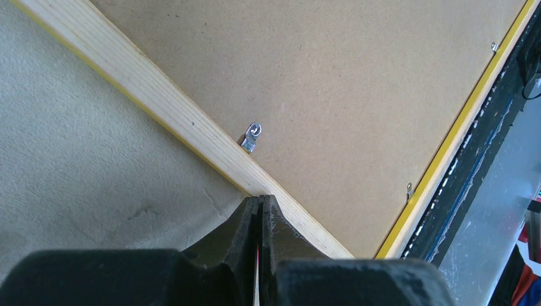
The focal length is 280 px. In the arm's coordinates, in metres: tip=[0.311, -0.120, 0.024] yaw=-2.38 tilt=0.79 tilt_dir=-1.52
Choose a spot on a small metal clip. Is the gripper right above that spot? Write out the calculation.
Small metal clip: at (247, 141)
Where the gripper would land: (252, 197)
Error right in the image ≈ -0.004 m
Error up in the image ≈ 0.032 m
Image right, in the arm's axes = (cos(yaw), sin(yaw)) = (cos(-2.38), sin(-2.38)) = (-0.724, -0.690)
Image up, in the arm's axes = (-sin(yaw), cos(yaw)) = (0.690, -0.724)
Move = error right × image right + error up × image up = -0.004 × (-0.724, -0.690) + 0.032 × (0.690, -0.724) = (0.025, -0.020) m
New position = tip + move = (0.311, -0.120) + (0.025, -0.020) = (0.336, -0.140) m
Distance to move = √(0.025² + (-0.020)²) = 0.032 m
Lined up (within 0.02 m)? 0.032 ≥ 0.02, so no
